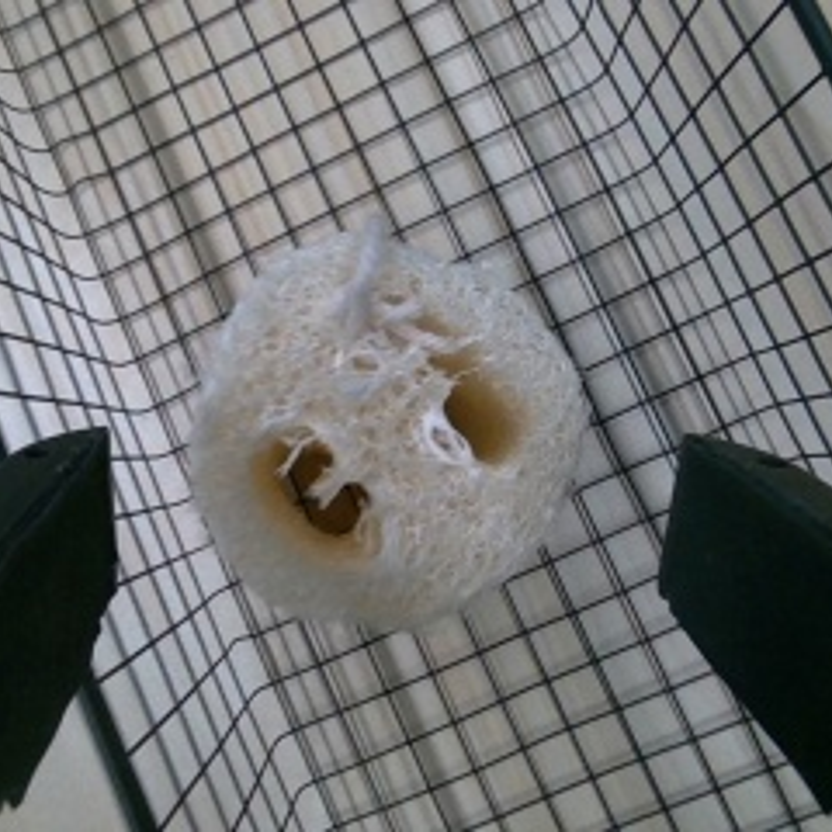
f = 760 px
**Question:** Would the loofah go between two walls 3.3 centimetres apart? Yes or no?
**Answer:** no

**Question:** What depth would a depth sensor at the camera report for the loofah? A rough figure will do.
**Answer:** 11 centimetres

